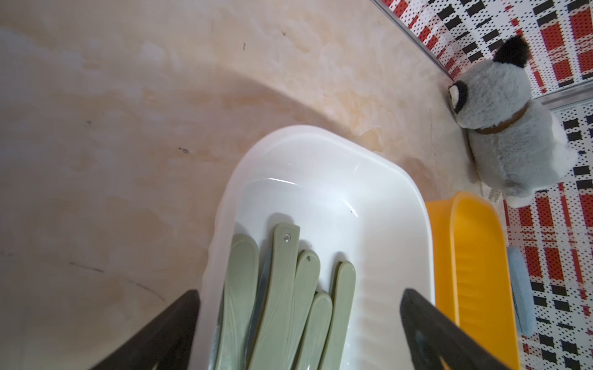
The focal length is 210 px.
- Please report the left/right offset of the yellow tray located at [472, 279] from the gripper. I need it in inches. Return JSON. Positive means right.
- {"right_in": 10.0}
- Robot self-check: advance 9 inches in gripper direction; still short of the yellow tray located at [472, 279]? Return JSON.
- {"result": false}
